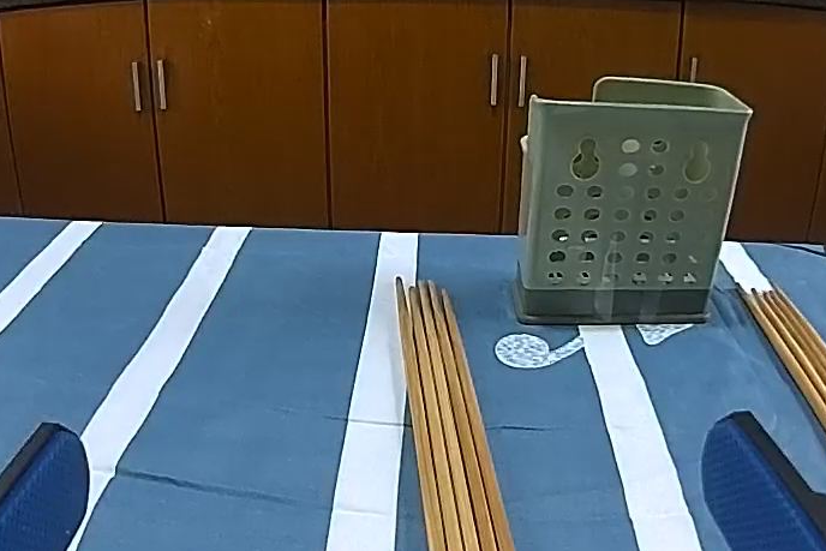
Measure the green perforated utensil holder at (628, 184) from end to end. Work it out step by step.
Physical size ≈ 15.6 cm
Edges: (624, 322), (641, 79)
Size in pixels = √((641 - 624)² + (322 - 79)²) = 244 px
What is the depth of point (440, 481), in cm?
32.0
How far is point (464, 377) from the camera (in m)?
0.395
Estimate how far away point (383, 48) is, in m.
1.500
